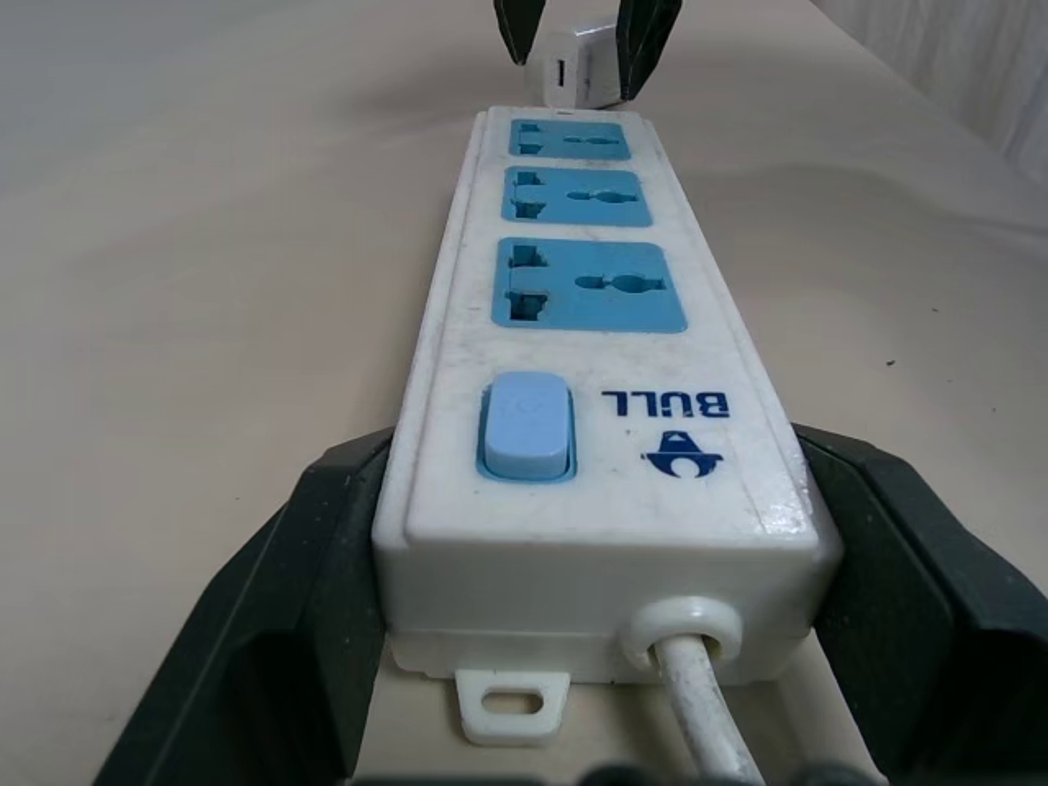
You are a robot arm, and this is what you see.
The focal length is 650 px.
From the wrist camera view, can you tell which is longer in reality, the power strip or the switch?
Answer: the power strip
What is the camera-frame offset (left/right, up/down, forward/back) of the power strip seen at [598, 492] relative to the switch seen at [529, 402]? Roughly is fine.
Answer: 1 cm right / 1 cm down / 1 cm back
